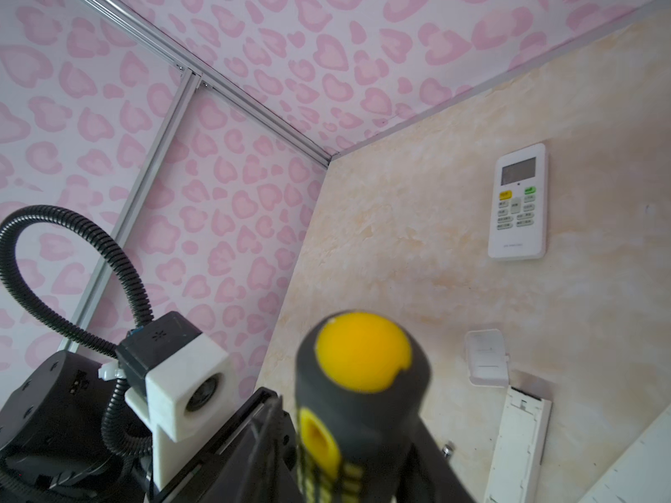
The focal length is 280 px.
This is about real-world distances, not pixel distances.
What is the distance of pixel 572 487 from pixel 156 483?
304mm

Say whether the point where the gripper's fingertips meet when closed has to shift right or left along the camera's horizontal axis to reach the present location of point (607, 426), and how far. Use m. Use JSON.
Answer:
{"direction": "right", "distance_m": 0.217}

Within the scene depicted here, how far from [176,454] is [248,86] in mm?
751

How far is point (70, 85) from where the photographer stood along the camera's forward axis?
0.570m

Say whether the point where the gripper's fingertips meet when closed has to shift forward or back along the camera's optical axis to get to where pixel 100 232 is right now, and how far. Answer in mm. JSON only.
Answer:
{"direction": "forward", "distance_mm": 67}

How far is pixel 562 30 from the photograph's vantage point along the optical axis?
0.376 meters

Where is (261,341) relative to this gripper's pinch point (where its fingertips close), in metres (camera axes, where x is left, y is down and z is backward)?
(0.210, 0.192, -0.713)

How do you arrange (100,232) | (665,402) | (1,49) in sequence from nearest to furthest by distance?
(100,232)
(665,402)
(1,49)

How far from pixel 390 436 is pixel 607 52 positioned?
46.8 centimetres

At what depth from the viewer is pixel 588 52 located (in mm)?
340

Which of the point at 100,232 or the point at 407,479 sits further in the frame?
the point at 100,232

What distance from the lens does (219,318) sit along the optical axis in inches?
29.35

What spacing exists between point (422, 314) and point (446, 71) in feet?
1.273

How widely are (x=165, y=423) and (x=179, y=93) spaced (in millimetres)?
728

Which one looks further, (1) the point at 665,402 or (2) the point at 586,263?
(2) the point at 586,263

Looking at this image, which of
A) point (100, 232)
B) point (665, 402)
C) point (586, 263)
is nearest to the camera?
point (100, 232)

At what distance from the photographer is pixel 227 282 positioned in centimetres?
75.4

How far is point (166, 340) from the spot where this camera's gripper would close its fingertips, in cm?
8.5

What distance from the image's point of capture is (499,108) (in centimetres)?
41.5

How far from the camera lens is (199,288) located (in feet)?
2.349

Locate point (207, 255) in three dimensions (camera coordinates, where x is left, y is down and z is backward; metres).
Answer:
(0.332, 0.011, -0.725)

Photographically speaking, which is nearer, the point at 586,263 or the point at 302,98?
the point at 586,263

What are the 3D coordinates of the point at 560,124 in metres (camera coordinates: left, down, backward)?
(-0.266, -0.140, -0.336)

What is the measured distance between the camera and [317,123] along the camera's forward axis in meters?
0.749

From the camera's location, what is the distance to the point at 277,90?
0.683m

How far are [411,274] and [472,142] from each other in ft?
0.689

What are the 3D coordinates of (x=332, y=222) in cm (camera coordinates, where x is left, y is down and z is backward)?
(0.7, -6.5, -68.9)
